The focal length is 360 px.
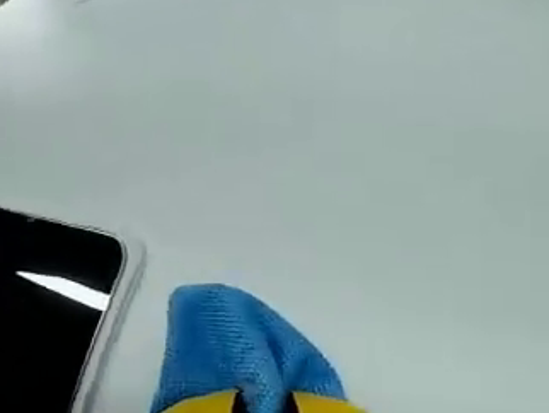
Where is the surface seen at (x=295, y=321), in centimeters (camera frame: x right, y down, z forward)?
(0.9, 4.4, 13.4)

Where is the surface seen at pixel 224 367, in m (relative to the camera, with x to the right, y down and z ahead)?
(-0.015, 0.050, 0.102)

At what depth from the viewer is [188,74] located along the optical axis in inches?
9.26

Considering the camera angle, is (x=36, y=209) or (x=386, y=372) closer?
(x=386, y=372)

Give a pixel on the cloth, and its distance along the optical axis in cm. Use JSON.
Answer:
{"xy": [242, 369], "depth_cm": 10.1}

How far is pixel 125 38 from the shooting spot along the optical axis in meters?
0.286

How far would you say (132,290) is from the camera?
14.3 centimetres

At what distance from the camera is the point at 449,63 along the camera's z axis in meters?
0.234

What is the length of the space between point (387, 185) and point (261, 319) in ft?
0.316

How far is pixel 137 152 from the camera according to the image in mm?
193

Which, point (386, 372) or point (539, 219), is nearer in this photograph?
point (386, 372)

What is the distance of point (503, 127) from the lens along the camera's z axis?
0.195 metres

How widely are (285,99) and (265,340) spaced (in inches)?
5.87

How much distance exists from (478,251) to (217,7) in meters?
0.300

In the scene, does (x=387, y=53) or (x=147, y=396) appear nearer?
(x=147, y=396)

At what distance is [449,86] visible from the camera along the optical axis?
0.218m

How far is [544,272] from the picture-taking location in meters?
0.139

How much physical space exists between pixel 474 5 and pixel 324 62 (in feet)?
0.778
